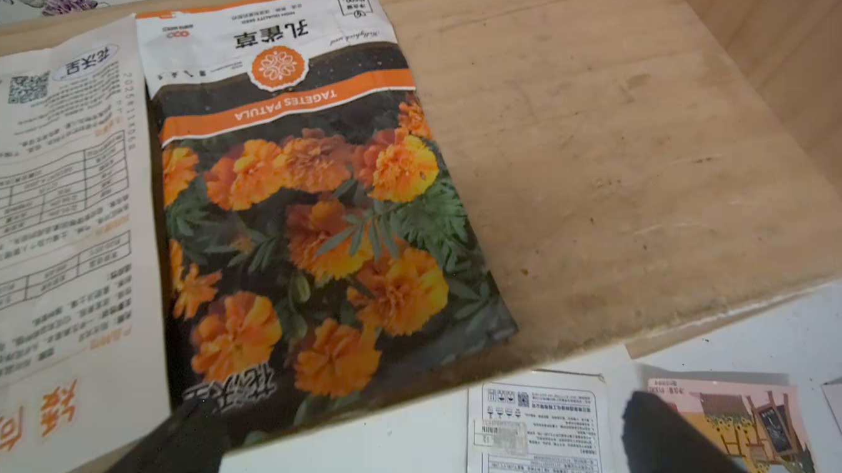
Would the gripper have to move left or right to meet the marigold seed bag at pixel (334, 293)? Left, as far as I can tell.
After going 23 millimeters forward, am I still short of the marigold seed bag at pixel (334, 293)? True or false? True.
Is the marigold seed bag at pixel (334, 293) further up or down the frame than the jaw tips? The marigold seed bag at pixel (334, 293) is further up in the frame.
